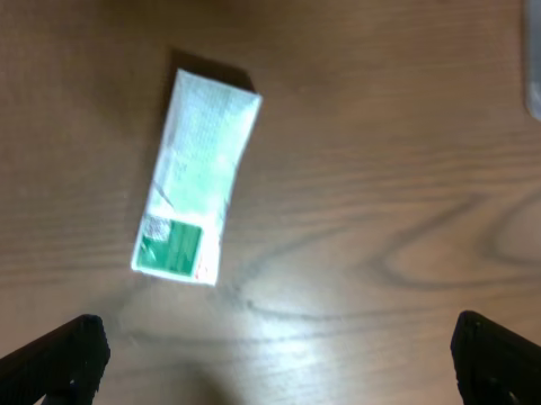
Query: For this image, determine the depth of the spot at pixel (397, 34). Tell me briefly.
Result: 250 millimeters, roughly.
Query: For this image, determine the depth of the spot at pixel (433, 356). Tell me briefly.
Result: Roughly 306 millimeters.
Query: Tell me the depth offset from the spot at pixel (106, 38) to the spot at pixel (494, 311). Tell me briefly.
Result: Around 90 millimeters, I think.
